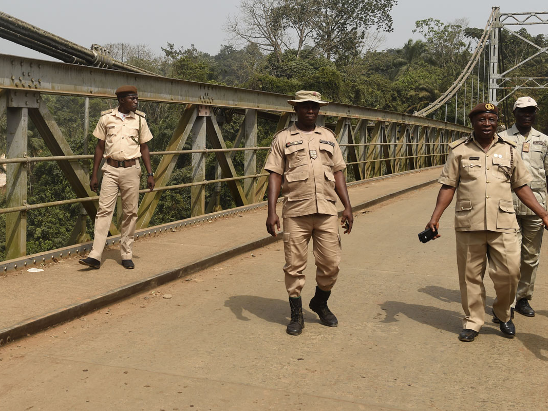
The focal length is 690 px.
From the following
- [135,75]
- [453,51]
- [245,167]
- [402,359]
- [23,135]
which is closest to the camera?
[402,359]

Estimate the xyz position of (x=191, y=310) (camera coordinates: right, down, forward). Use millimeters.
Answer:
(-677, 860, 5653)

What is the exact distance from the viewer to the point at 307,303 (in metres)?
5.97

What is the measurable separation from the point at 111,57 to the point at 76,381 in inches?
363

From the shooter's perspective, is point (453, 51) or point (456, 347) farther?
point (453, 51)

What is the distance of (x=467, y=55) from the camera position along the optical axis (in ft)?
260

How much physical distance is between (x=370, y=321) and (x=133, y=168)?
2.77 m

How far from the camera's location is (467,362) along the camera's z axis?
4.47 m

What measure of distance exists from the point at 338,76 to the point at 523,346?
3767cm

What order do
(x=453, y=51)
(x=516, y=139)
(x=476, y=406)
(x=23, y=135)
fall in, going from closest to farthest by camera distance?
(x=476, y=406)
(x=516, y=139)
(x=23, y=135)
(x=453, y=51)

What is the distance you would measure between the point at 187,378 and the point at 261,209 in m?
7.89

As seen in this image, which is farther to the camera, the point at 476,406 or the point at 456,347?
the point at 456,347

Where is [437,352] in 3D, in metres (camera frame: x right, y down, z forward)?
(1.11, 0.99, 4.67)

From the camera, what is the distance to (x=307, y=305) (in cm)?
590

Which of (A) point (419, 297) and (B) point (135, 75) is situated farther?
(B) point (135, 75)

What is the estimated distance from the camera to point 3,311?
16.5ft

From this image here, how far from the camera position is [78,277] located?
6.24m

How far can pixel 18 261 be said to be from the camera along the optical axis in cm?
638

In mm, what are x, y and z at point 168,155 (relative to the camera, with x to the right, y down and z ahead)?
(-1397, -657, 9156)

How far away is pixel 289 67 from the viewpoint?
4588 cm

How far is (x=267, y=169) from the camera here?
16.7ft

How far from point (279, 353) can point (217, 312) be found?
1144mm

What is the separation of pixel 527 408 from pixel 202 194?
23.3ft
